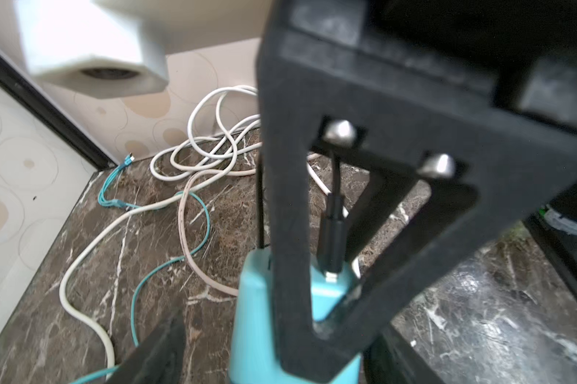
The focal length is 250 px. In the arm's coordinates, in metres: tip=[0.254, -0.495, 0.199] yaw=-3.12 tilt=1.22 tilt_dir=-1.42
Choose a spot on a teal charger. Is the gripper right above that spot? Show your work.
Teal charger: pixel (260, 380)
Where the gripper would land: (270, 323)
Error right in the image ≈ 0.002 m
Error up in the image ≈ -0.017 m
Image right, in the arm's axes = (cos(yaw), sin(yaw)) = (cos(-3.12), sin(-3.12)) = (-1.000, -0.022)
Image up, in the arm's axes = (-sin(yaw), cos(yaw)) = (0.022, -1.000)
Move = error right × image right + error up × image up = 0.002 × (-1.000, -0.022) + (-0.017) × (0.022, -1.000) = (-0.002, 0.017) m
Goal = tip + move = (0.254, -0.495) + (-0.002, 0.017) = (0.252, -0.478) m
Distance to move = √((-0.002)² + 0.017²) = 0.017 m
Lined up (within 0.02 m)? 0.017 < 0.02, so yes
